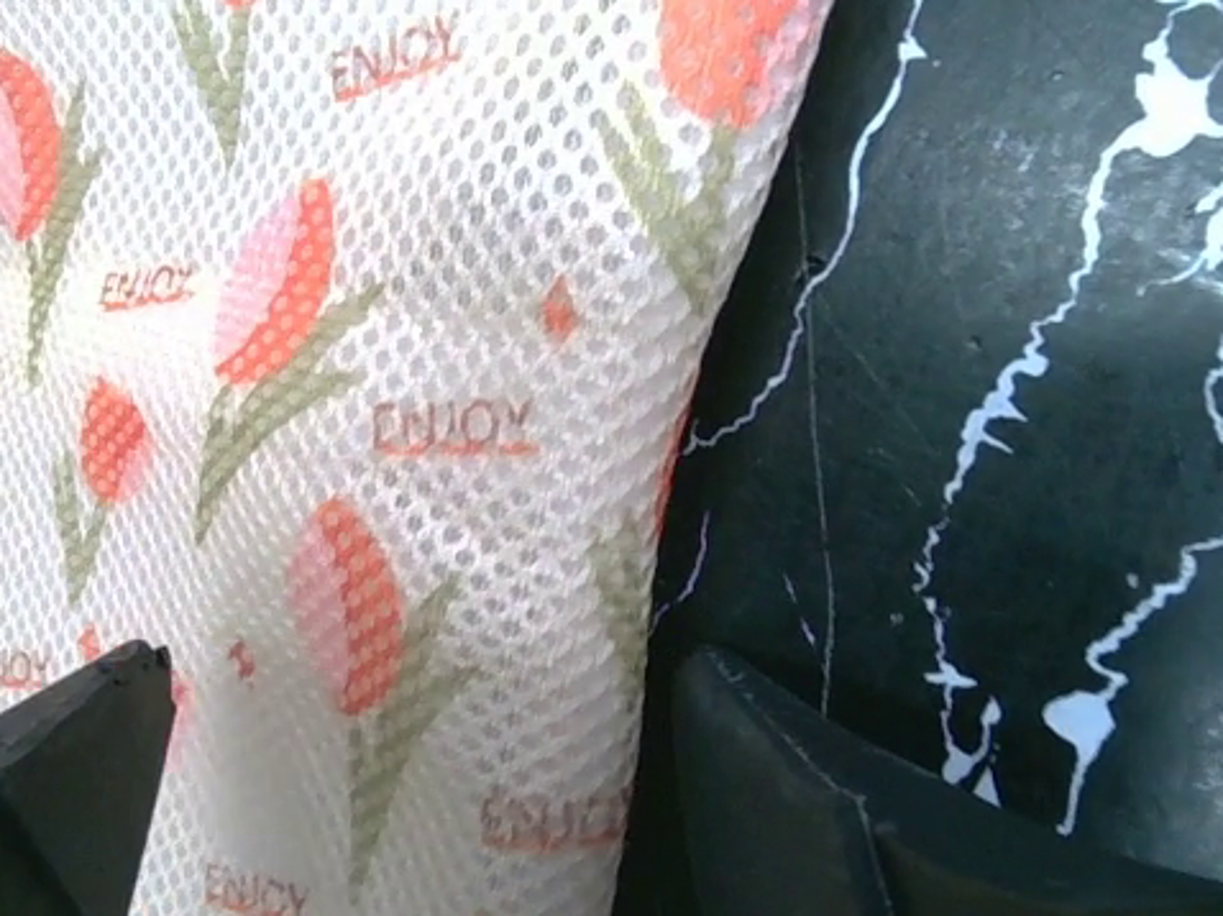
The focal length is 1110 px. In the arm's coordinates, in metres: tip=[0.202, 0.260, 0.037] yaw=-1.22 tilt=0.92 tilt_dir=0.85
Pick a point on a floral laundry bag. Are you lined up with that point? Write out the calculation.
Floral laundry bag: at (315, 167)
Spot straight below the gripper: (414, 669)
Gap right in the picture ≈ -0.010 m
Gap up in the picture ≈ 0.066 m
Picture right, in the arm's axes = (cos(yaw), sin(yaw)) = (cos(-1.22), sin(-1.22)) = (0.344, -0.939)
Picture up, in the arm's axes = (-sin(yaw), cos(yaw)) = (0.939, 0.344)
Move = gap right × picture right + gap up × picture up = -0.010 × (0.344, -0.939) + 0.066 × (0.939, 0.344) = (0.059, 0.032) m
Goal = tip + move = (0.202, 0.260) + (0.059, 0.032) = (0.261, 0.292) m
Length of the move = √(0.059² + 0.032²) = 0.067 m
Lined up (within 0.02 m)? 0.067 ≥ 0.02, so no
